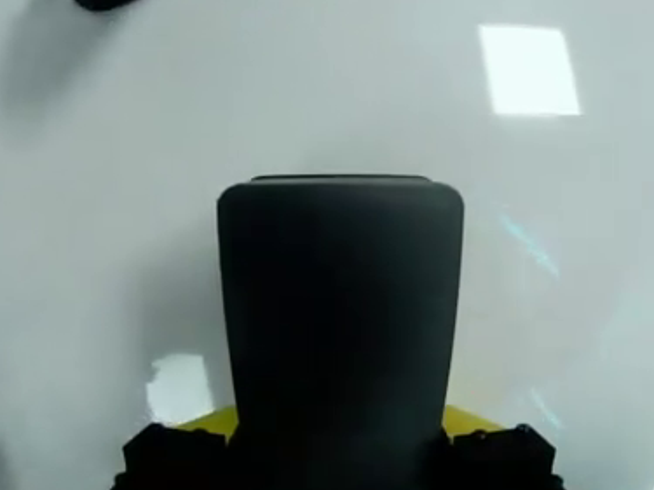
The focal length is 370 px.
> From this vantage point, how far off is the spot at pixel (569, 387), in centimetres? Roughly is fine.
Approx. 10cm
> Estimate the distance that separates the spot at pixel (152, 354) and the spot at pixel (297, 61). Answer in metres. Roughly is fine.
Approx. 0.11m
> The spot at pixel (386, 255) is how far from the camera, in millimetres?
Approx. 73mm
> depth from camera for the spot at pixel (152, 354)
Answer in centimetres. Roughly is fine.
Approx. 12cm
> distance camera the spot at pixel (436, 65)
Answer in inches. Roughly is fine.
Approx. 4in
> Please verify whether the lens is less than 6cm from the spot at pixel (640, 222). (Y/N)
N
